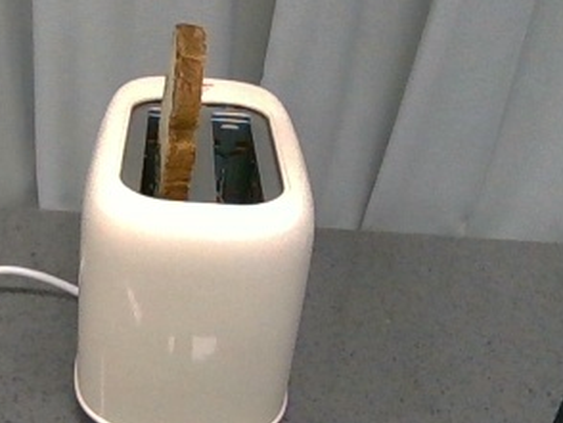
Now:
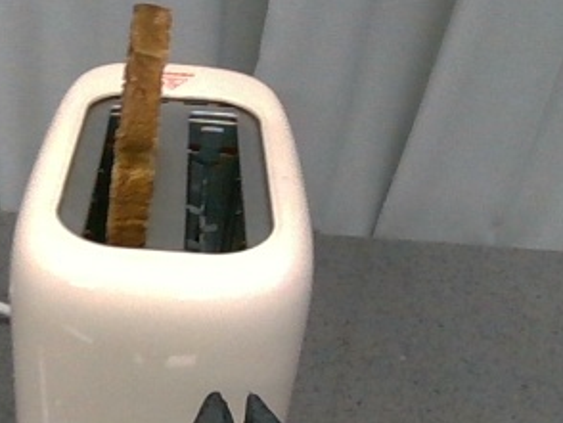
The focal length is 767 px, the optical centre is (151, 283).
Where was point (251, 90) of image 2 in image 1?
[260, 96]
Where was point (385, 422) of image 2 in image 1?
[374, 368]
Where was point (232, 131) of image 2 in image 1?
[246, 127]
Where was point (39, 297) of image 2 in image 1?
[104, 241]
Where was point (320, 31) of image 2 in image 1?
[314, 53]
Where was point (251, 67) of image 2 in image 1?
[258, 82]
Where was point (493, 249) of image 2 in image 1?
[464, 239]
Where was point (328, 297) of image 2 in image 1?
[324, 276]
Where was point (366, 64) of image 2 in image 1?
[353, 80]
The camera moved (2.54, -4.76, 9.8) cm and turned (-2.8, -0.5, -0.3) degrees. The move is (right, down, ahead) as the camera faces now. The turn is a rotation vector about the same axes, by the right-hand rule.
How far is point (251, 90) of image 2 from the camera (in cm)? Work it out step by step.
In image 1: (260, 96)
Lens distortion: small
Corrected for the turn = (260, 96) rotated by (2.8, 0.5, 0.3) degrees = (269, 56)
Parallax in y = 56 − 90 = -34 px
Pixels from centre = 56 − 283 = -227 px
Depth = (focal length × move down − pixels from centre × move ahead) ÷ parallax = (767 × (-4.76) − (-227) × 9.8) ÷ (-34) = (-3650.92 − (-2224.6)) ÷ (-34) = -1426.32 ÷ (-34) = 42.0 cm
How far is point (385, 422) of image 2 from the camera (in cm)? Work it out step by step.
In image 1: (374, 368)
Lens distortion: small
Corrected for the turn = (374, 368) rotated by (2.8, 0.5, 0.3) degrees = (380, 332)
Parallax in y = 332 − 422 = -90 px
Pixels from centre = 332 − 283 = 49 px
Depth = (focal length × move down − pixels from centre × move ahead) ÷ parallax = (767 × (-4.76) − 49 × 9.8) ÷ (-90) = (-3650.92 − 480.2) ÷ (-90) = -4131.12 ÷ (-90) = 45.9 cm
